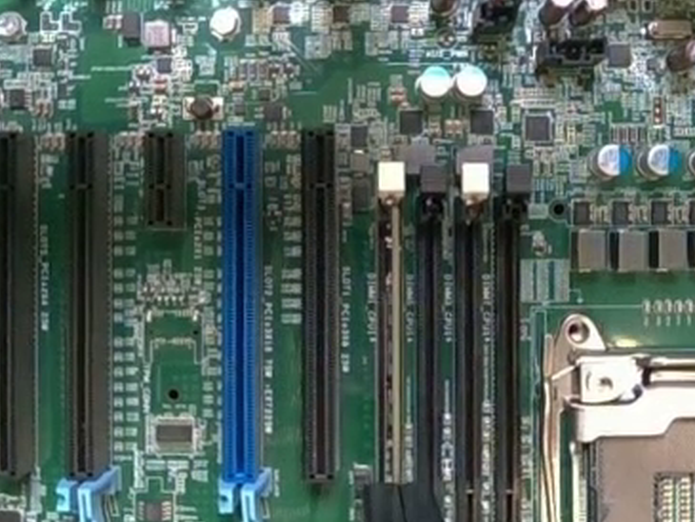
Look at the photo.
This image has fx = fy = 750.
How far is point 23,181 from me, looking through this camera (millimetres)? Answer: 197 millimetres.
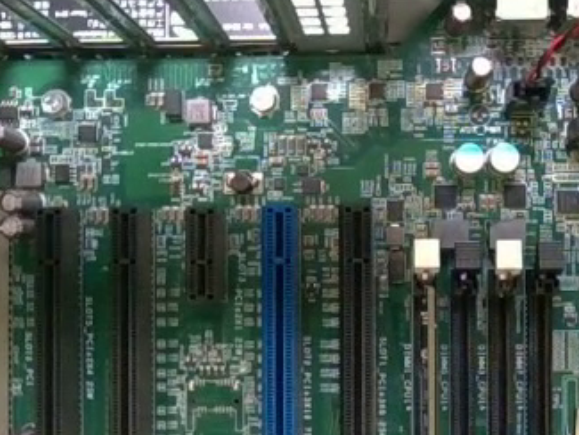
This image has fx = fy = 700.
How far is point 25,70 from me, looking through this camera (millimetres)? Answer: 210 millimetres.
